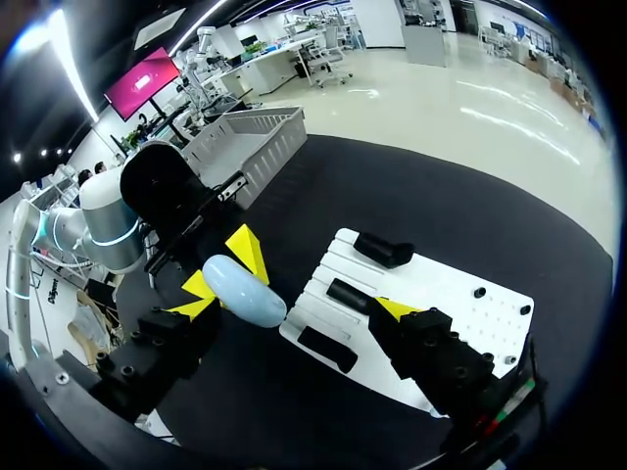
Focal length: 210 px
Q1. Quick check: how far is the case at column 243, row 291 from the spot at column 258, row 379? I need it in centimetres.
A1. roughly 18.5 centimetres

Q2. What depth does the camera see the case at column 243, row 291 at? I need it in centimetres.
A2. Roughly 9.7 centimetres from the viewpoint.

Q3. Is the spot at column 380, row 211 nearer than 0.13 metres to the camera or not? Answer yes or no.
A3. no

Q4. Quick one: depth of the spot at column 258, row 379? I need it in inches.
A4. I'd estimate 7.9 inches.

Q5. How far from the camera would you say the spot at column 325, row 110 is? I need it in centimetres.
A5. Roughly 206.6 centimetres.

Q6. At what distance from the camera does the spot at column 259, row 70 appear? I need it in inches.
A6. 105.9 inches or so.

